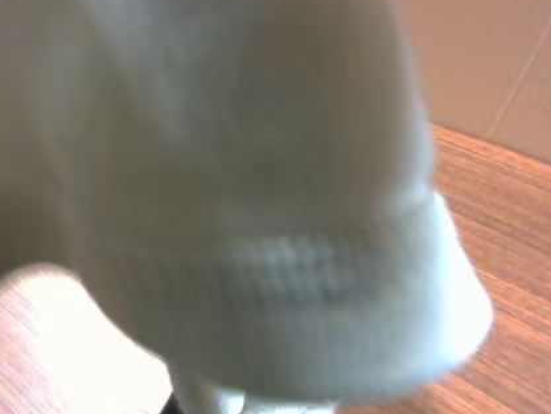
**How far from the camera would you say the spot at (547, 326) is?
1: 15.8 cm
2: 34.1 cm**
2

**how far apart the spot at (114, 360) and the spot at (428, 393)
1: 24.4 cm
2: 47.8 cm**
1

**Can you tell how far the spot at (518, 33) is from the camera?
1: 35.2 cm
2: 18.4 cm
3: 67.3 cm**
1

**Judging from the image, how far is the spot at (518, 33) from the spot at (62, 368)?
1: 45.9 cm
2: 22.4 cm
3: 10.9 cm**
1

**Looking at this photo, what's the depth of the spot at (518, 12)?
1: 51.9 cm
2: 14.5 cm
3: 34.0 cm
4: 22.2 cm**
3

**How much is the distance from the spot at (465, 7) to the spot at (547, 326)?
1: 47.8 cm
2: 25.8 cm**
2

